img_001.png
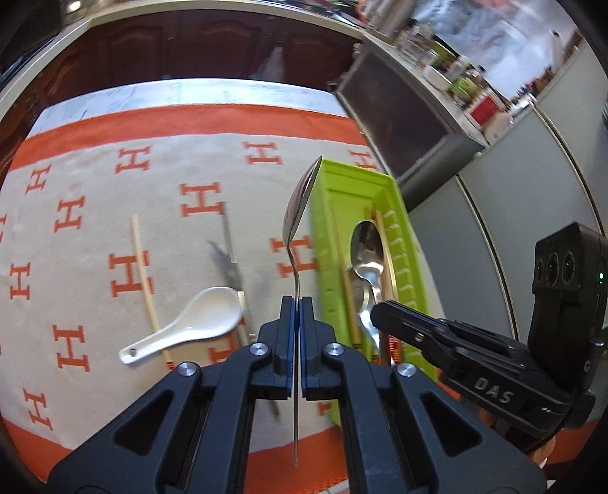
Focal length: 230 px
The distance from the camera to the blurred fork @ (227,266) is 0.223 m.
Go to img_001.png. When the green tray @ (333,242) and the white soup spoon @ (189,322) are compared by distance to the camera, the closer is the white soup spoon.
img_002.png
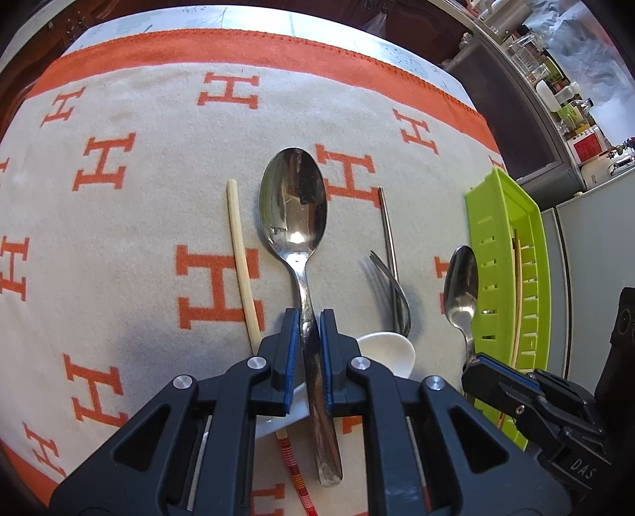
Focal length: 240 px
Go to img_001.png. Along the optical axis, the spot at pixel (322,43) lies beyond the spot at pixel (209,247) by 0.490 m.
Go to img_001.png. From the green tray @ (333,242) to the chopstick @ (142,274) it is 0.188 m.
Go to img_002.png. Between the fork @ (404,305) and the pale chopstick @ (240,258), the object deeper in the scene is the fork.
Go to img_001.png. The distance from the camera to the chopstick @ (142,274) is 0.188 m.
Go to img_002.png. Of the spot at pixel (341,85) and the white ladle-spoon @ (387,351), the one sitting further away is the spot at pixel (341,85).
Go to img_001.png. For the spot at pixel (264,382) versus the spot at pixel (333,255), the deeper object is the spot at pixel (333,255).
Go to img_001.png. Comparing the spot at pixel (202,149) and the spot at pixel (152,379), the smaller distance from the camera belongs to the spot at pixel (152,379).
